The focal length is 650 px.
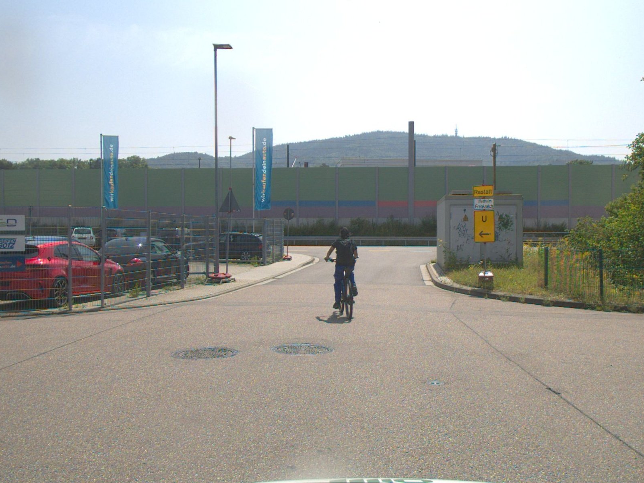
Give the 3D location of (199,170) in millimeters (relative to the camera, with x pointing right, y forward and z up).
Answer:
(-11887, 63308, 6506)

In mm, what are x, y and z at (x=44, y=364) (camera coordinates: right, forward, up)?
(-3206, 7646, -1350)

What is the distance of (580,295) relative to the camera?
14899 mm

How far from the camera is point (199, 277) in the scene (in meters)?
23.0

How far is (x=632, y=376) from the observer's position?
23.4 ft

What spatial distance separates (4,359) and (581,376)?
6829 millimetres

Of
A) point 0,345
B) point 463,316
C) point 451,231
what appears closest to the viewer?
point 0,345

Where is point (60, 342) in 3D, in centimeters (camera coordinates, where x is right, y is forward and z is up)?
(-368, 931, -136)

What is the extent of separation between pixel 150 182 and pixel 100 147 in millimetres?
16912

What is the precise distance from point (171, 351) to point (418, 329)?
4.12 metres

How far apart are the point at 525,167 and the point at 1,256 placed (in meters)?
52.0

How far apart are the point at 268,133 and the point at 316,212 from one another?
771 inches

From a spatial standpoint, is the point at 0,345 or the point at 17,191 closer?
the point at 0,345

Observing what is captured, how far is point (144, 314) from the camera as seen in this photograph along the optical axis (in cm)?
1280

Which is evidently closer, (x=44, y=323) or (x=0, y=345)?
(x=0, y=345)

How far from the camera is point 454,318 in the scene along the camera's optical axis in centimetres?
1205

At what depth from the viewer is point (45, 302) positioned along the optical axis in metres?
14.0

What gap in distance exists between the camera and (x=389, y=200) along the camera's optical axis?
60.5m

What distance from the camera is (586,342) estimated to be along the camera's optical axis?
368 inches

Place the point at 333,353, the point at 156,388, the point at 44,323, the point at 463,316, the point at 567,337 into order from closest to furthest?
1. the point at 156,388
2. the point at 333,353
3. the point at 567,337
4. the point at 44,323
5. the point at 463,316

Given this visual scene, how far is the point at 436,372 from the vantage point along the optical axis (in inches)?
285

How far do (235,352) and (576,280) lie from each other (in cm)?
1035
